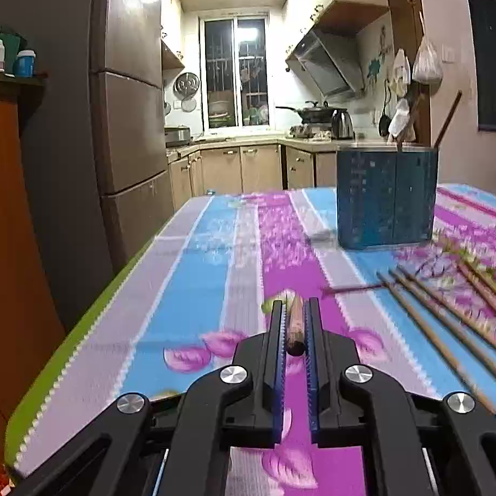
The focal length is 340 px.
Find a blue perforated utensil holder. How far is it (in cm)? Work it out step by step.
Pixel: (385, 198)
Endpoints: (386, 147), (387, 247)
Apparent size = √((387 − 386)² + (247 − 147)²) = 100 px
True size ≈ 14.1 cm
Distance = focal length × true size / apparent size = 340 × 14.1 / 100 = 47.9 cm
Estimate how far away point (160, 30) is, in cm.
118.6
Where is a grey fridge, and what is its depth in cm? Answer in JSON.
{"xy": [97, 95], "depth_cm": 76.6}
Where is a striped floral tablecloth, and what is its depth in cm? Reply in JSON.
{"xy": [207, 284], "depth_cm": 38.4}
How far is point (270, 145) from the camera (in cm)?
325.0
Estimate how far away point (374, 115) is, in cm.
230.3
